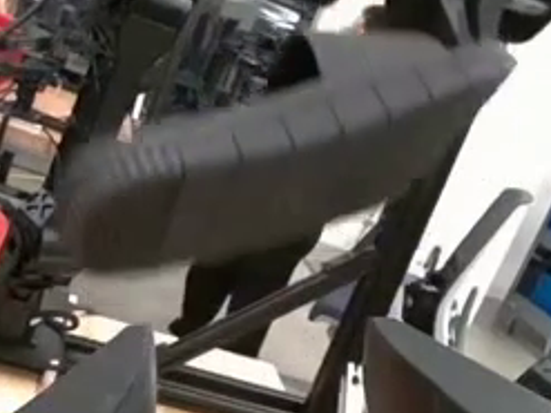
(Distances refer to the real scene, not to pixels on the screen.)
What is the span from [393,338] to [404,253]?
0.726m

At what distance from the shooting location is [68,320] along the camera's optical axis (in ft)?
2.756

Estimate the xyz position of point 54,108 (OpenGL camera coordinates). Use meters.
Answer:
(-0.706, 0.313, -2.256)

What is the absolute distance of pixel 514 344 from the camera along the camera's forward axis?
17.892 ft

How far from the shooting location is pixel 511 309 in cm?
588.7

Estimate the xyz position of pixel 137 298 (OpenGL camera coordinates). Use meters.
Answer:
(-0.657, -0.434, -3.361)

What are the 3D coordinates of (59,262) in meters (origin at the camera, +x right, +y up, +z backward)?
(-0.218, -0.056, -0.708)

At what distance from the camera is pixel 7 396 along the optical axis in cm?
68.1

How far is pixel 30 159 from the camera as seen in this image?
6.495ft

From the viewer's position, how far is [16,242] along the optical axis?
70.5cm

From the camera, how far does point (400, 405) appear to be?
90 millimetres

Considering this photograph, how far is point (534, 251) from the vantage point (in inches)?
227.72

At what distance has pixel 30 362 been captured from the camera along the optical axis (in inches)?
28.54

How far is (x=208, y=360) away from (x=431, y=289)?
6.465ft

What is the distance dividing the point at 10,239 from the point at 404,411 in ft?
2.239

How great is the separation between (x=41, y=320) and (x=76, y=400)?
0.765 metres
